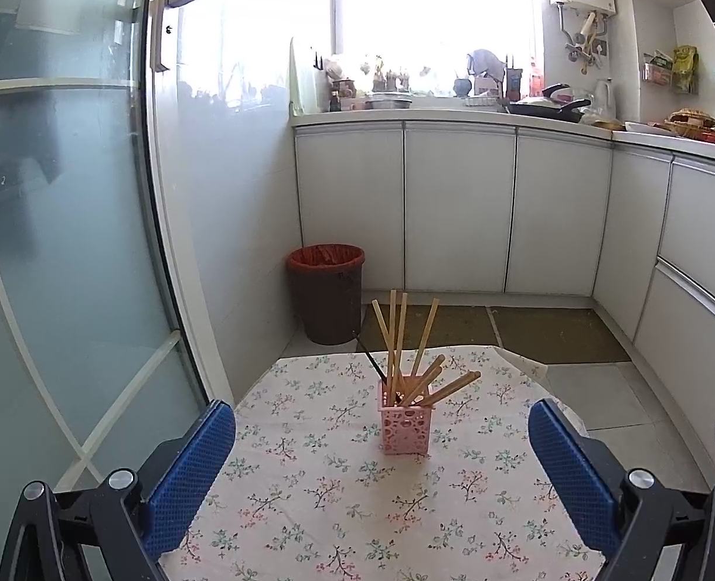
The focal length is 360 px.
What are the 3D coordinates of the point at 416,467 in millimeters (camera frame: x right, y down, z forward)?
(83, 255, 472)

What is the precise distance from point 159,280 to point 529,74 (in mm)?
1858

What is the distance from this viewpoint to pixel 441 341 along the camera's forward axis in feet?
4.032

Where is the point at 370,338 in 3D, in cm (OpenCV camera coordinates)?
(4.4, 17.0, 128.6)

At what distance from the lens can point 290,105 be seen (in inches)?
46.14

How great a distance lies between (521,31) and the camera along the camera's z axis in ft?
4.632

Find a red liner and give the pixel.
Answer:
(327, 257)

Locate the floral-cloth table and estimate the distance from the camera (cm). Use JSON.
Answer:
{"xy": [326, 554], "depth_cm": 35.1}

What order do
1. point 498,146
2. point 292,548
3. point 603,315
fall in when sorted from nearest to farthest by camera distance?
point 292,548 < point 498,146 < point 603,315

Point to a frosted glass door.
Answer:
(33,249)

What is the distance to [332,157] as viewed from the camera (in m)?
1.252

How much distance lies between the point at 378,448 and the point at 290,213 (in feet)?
3.158

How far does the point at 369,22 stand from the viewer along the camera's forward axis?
1.541 m

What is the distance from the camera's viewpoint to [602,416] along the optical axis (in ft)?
2.651

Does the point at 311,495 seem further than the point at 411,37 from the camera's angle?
No

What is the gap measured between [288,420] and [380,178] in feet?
3.085

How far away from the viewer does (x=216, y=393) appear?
0.587 meters

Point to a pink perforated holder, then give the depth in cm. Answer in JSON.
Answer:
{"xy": [406, 431], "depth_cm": 47.9}

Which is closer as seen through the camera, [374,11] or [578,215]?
[578,215]

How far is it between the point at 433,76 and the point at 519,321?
1.273 metres

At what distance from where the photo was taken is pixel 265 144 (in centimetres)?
102.0
